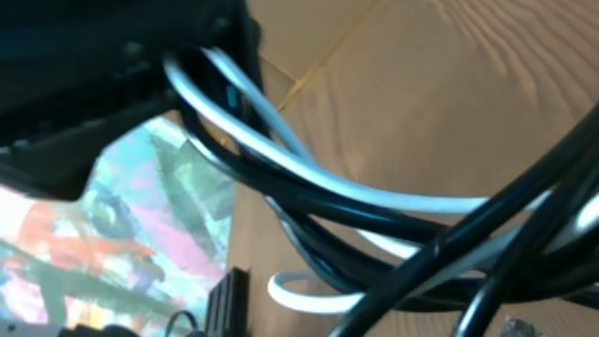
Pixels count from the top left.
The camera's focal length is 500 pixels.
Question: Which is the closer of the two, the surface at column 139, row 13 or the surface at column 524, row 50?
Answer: The surface at column 139, row 13

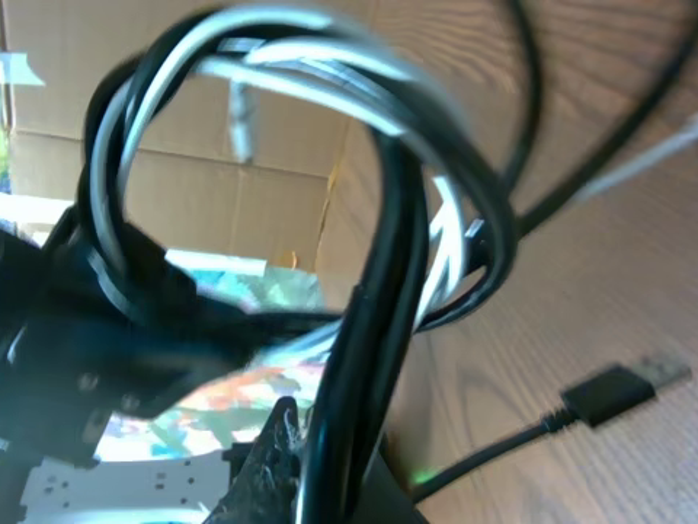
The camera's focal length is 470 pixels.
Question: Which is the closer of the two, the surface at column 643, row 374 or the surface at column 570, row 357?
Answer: The surface at column 643, row 374

